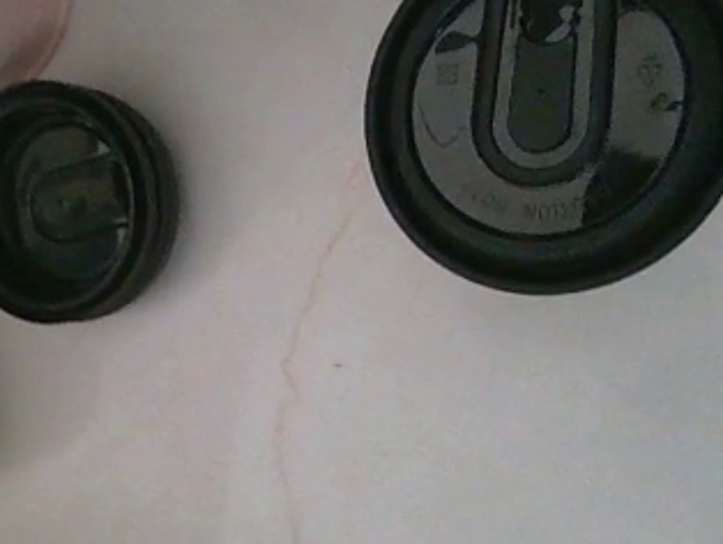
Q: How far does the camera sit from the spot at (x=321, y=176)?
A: 34.1 cm
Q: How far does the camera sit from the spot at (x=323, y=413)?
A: 34.6 cm
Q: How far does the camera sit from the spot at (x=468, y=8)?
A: 22.4 cm
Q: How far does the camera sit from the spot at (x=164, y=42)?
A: 35.3 cm
